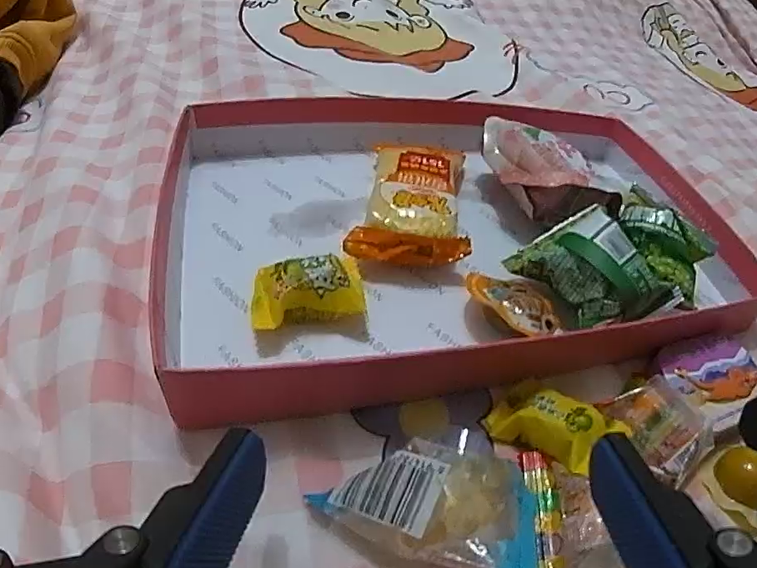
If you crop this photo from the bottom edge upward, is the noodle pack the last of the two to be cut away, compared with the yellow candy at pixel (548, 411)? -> Yes.
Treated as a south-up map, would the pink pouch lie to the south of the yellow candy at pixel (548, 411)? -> Yes.
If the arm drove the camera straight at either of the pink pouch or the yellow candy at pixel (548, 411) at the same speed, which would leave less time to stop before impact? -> The yellow candy.
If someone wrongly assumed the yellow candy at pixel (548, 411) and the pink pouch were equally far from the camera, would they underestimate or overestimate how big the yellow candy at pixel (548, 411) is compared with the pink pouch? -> Overestimate.
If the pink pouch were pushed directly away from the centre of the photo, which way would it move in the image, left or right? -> Right.
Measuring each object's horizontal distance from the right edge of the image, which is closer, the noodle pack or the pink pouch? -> The pink pouch.
